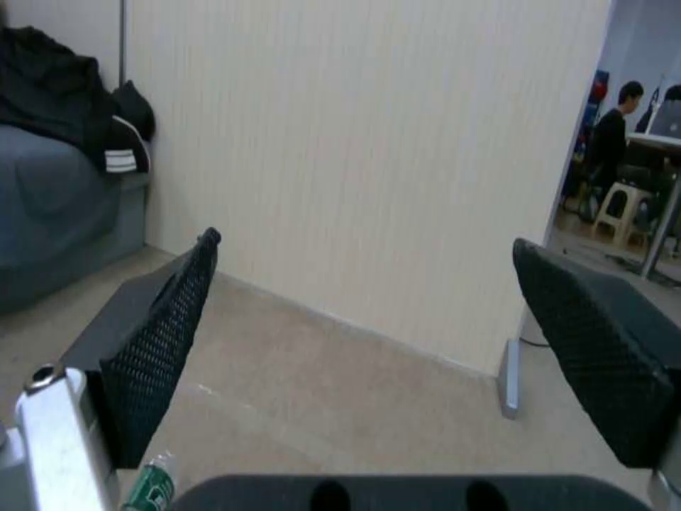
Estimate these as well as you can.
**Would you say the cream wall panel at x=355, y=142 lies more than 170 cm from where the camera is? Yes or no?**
no

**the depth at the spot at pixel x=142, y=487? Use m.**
around 0.486 m

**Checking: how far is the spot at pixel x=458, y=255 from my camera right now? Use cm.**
around 97.1 cm

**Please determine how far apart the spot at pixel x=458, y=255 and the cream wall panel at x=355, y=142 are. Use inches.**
around 14.7 in

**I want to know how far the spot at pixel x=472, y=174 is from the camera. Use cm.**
around 92.2 cm

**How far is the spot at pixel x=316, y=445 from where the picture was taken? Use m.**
around 0.693 m

